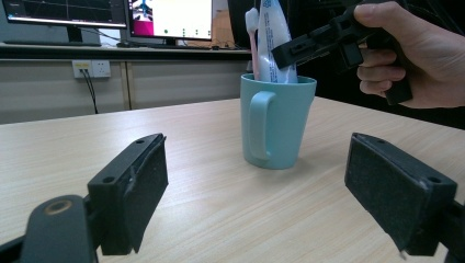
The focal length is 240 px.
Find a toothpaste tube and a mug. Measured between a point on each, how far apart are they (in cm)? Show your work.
Toothpaste tube: at (273, 30), depth ≈ 26.0 cm
Mug: at (275, 102), depth ≈ 24.0 cm
Offset across the image ≈ 8.2 cm
Depth offset = 26.0 - 24.0 = 2.0 cm
Straight-line distance = sqrt(offset across the image^2 + depth offset^2) = sqrt(8.2^2 + 2.0^2) = 8.4 cm
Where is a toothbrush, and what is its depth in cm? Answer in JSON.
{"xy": [250, 16], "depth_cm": 26.8}
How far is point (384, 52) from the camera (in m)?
0.243
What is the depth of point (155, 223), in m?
0.189
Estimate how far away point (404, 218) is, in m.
0.067
